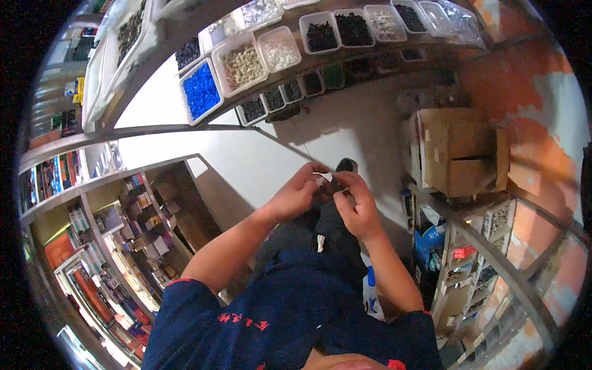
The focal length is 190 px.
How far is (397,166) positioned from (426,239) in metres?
0.52

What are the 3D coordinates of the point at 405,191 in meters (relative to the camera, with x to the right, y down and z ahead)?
(0.669, 0.009, 1.168)

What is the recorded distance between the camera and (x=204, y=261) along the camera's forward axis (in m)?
0.31

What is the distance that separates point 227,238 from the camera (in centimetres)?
34.1

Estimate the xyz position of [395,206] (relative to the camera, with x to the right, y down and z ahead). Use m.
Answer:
(0.664, 0.123, 1.320)

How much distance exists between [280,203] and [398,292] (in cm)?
31.9

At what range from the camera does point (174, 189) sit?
4.224 feet

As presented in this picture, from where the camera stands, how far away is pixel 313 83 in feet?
3.10

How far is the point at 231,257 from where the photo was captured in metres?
0.33

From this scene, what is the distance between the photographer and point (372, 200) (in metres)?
0.37

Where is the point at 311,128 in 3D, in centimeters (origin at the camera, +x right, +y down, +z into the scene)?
(2.4, -44.0, 128.7)

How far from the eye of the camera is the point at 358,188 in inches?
14.48

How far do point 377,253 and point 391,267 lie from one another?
52 mm

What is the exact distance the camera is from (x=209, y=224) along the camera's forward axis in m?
1.35

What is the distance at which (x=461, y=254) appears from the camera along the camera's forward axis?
0.58 metres
